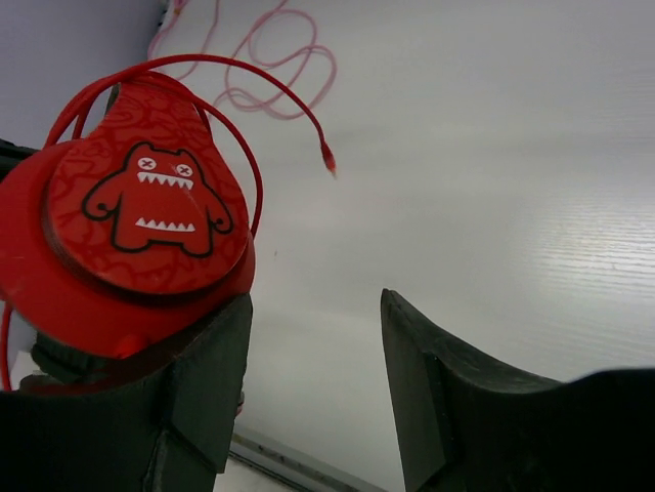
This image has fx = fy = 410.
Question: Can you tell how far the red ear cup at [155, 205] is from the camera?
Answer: 11.8 cm from the camera.

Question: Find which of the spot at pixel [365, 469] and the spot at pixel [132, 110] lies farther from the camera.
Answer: The spot at pixel [365, 469] is farther.

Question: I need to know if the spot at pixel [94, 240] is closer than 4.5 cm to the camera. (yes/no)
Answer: No

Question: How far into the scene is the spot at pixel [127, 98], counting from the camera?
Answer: 13.9 cm or so.

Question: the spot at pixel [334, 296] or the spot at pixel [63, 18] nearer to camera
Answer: The spot at pixel [334, 296] is closest.

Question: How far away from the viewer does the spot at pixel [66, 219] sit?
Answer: Somewhere near 10.7 cm.

